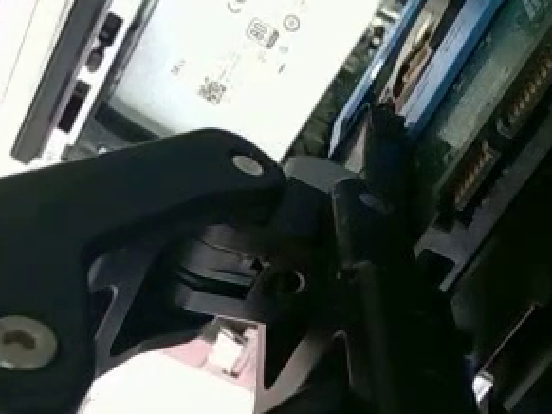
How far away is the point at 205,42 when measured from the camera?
1.050ft

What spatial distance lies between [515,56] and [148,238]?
6.8 cm

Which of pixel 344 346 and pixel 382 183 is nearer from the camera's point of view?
pixel 344 346

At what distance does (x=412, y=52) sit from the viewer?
0.597 ft

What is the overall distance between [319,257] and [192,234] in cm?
2.1

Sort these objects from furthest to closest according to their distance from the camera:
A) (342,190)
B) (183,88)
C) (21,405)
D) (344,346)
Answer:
(183,88) > (342,190) > (344,346) > (21,405)

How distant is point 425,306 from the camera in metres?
0.092

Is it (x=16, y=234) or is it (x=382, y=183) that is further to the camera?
(x=382, y=183)

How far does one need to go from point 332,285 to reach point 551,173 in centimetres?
4.6

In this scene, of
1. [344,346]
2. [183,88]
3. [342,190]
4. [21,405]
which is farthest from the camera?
[183,88]

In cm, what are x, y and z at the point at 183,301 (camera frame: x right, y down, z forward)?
(-1.3, 1.3, 10.9)

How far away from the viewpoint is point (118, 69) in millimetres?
332

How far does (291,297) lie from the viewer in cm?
11.4

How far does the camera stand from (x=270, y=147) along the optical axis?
0.339 m

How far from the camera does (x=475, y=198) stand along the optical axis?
0.419 ft

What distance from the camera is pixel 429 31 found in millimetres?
175

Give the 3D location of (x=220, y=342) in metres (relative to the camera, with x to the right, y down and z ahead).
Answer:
(-0.041, 0.105, 0.594)

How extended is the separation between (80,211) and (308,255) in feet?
0.124

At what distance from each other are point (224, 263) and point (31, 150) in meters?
0.258

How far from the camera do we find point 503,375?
0.405 feet

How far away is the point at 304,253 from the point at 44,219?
0.136ft

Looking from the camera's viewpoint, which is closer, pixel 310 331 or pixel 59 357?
pixel 59 357

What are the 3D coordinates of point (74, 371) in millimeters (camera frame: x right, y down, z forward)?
(-18, 15, 72)
